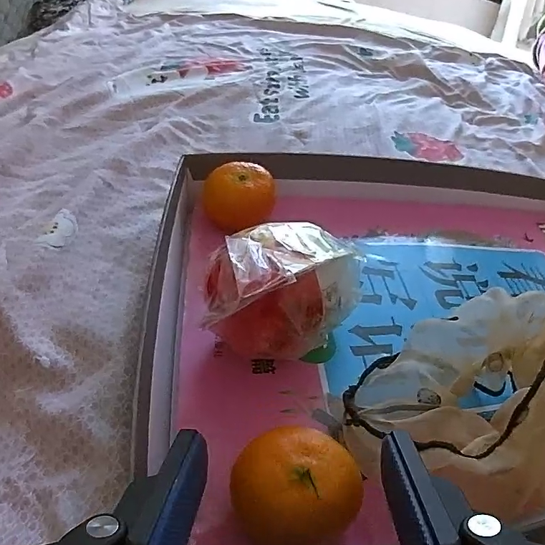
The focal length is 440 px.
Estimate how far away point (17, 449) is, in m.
0.139
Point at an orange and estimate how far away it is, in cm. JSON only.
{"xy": [296, 495], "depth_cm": 11.2}
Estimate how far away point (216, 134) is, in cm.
32.7
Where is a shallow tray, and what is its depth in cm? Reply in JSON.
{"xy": [155, 337], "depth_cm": 15.6}
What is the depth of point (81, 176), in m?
0.253
